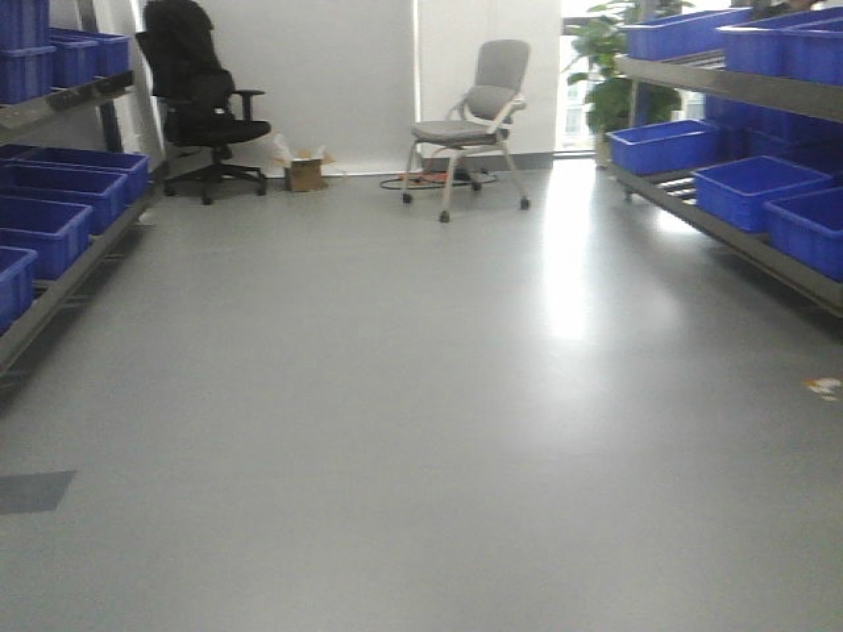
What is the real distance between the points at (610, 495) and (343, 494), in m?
0.593
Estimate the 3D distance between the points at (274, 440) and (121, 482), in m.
0.364
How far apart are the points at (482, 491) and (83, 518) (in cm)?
87.2
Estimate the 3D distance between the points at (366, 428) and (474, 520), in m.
0.456
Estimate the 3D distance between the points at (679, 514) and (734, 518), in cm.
10.9
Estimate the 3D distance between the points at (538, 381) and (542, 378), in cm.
1.5
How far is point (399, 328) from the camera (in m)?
2.250
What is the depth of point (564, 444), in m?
1.621
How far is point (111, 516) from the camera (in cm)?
141.2
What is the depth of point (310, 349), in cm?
214.3
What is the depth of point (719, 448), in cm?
156.3
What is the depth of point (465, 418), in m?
1.746
